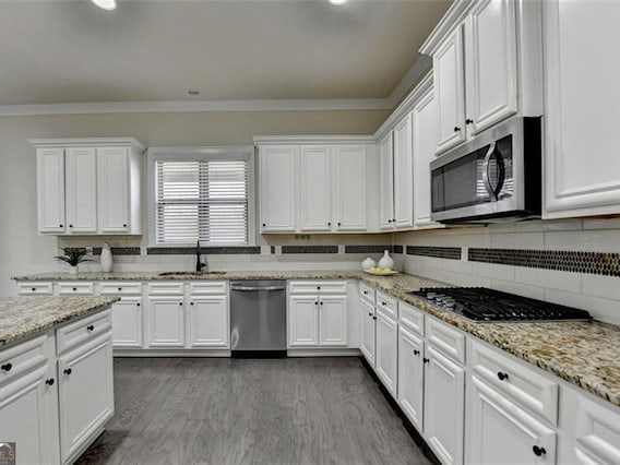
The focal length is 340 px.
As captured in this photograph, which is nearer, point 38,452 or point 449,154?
point 38,452

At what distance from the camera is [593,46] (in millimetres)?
1209

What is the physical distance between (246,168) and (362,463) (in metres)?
3.30

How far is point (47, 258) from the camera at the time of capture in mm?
4292

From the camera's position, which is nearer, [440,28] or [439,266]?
[440,28]

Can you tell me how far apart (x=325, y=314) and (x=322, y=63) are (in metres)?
2.55

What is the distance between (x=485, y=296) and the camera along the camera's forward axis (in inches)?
82.0

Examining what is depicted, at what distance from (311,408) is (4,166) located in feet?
15.8

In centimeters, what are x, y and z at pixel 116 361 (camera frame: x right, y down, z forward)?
(-208, 139, 362)

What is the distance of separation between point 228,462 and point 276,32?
122 inches

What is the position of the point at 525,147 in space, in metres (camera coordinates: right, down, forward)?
(0.89, -0.35, 1.47)

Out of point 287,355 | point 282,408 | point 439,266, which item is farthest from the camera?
point 287,355

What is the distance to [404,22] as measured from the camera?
2.74 metres

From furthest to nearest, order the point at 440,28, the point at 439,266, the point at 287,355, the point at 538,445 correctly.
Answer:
the point at 287,355 > the point at 439,266 > the point at 440,28 > the point at 538,445

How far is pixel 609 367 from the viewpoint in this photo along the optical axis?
1005 mm

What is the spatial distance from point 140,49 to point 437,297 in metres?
3.19

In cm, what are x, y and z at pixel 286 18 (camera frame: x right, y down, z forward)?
(-18, -164, 263)

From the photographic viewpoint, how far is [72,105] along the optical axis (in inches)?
168

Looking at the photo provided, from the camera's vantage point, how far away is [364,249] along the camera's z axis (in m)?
4.31

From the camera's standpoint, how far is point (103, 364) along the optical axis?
2.09 metres

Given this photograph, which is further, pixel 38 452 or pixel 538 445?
pixel 38 452

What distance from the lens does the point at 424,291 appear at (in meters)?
2.31

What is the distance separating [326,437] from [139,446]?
3.89ft
